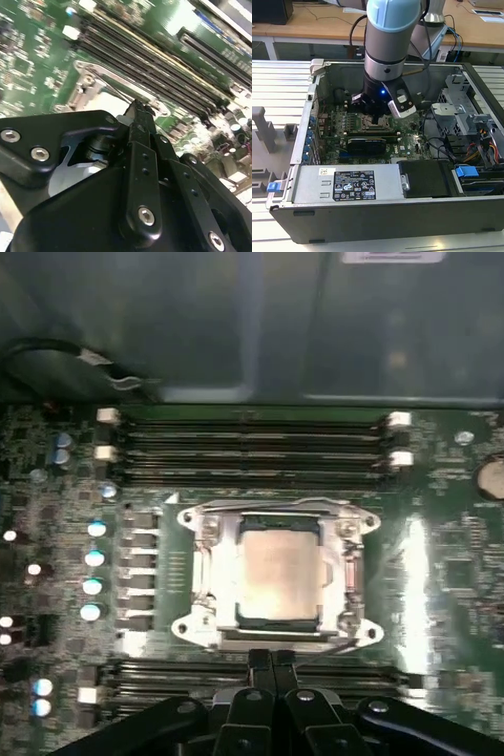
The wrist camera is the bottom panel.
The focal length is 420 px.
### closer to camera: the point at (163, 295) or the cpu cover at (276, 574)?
the point at (163, 295)

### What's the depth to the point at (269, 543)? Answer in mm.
approximately 207mm

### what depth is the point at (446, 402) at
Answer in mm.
approximately 224mm

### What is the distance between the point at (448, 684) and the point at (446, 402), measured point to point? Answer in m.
approximately 0.144m

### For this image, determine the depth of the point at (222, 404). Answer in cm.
approximately 22.8cm

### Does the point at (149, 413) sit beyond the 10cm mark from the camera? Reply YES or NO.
YES

